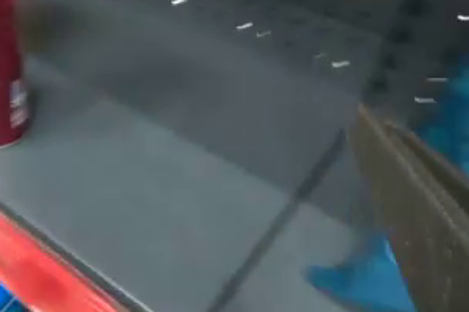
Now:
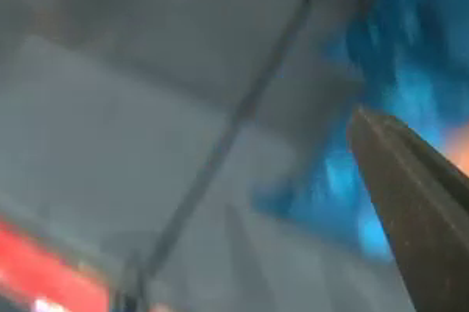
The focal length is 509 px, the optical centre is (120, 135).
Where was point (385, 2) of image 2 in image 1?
[448, 110]
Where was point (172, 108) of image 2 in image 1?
[232, 182]
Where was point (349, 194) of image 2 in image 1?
hidden
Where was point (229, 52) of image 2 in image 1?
[290, 141]
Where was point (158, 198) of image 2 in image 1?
[213, 262]
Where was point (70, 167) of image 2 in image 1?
[131, 221]
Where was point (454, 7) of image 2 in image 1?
out of view
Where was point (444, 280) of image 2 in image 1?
on the gripper
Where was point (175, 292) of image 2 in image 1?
out of view
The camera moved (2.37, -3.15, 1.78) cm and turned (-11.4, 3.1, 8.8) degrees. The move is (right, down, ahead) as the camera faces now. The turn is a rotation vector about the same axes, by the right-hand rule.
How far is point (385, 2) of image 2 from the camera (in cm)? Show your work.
Same point in image 1: (448, 110)
Lens distortion: small
With the camera's turn undone = (448, 110) rotated by (11.4, -3.1, -8.8) degrees = (407, -40)
Disparity in y = -40 − 2 = -42 px
Pixels from centre = -40 − 135 = -175 px
Depth = (focal length × move down − pixels from centre × move ahead) ÷ disparity = (509 × (-3.15) − (-175) × 1.78) ÷ (-42) = (-1603.35 − (-311.5)) ÷ (-42) = -1291.85 ÷ (-42) = 30.8 cm
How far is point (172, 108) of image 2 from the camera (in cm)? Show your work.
Same point in image 1: (232, 182)
Lens distortion: small
With the camera's turn undone = (232, 182) rotated by (11.4, -3.1, -8.8) degrees = (202, 65)
Disparity in y = 65 − 108 = -43 px
Pixels from centre = 65 − 135 = -70 px
Depth = (focal length × move down − pixels from centre × move ahead) ÷ disparity = (509 × (-3.15) − (-70) × 1.78) ÷ (-43) = (-1603.35 − (-124.6)) ÷ (-43) = -1478.75 ÷ (-43) = 34.4 cm
